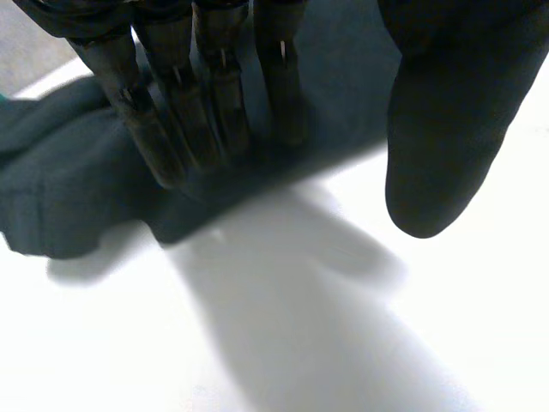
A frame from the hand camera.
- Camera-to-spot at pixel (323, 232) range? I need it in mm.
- approximately 282 mm
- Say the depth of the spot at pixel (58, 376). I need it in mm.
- approximately 276 mm
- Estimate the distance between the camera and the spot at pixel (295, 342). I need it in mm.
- approximately 246 mm
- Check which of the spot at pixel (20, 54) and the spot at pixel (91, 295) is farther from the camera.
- the spot at pixel (20, 54)
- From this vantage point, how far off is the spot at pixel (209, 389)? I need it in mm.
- approximately 244 mm
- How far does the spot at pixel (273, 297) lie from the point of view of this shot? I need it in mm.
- approximately 266 mm
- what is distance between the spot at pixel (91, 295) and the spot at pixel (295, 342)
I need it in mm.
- approximately 194 mm
